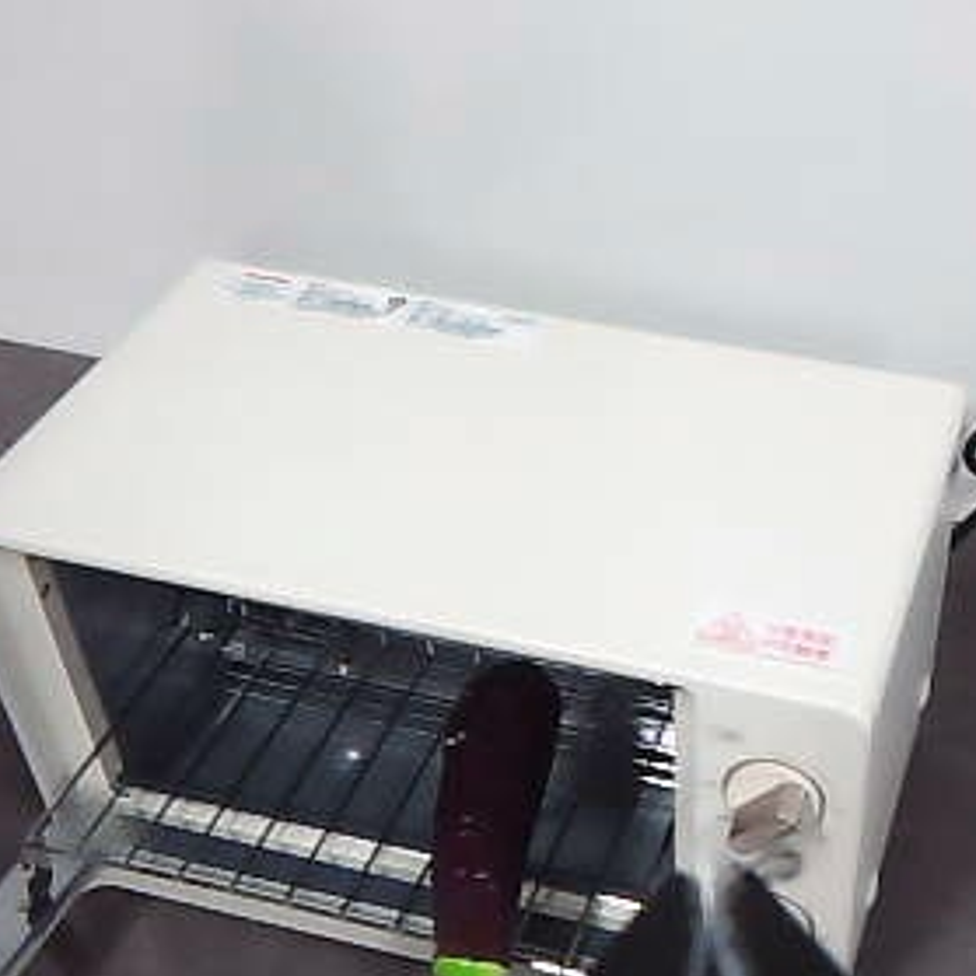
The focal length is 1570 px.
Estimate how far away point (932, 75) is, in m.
0.772
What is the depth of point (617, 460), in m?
0.630
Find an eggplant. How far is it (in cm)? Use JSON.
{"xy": [494, 785], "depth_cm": 61.4}
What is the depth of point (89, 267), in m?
1.002
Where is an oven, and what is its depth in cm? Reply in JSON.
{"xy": [519, 439], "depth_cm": 64.1}
